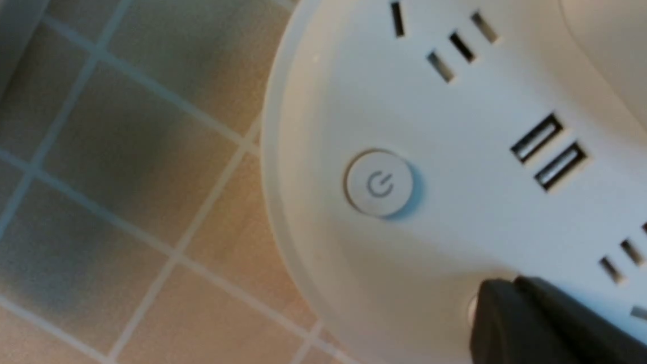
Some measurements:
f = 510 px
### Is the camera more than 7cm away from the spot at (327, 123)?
yes

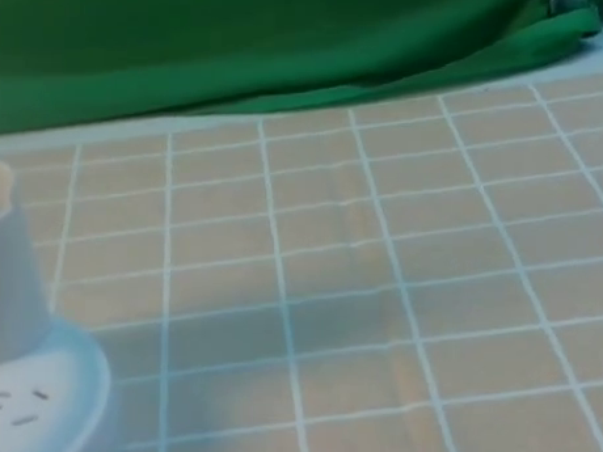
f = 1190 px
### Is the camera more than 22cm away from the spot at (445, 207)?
yes

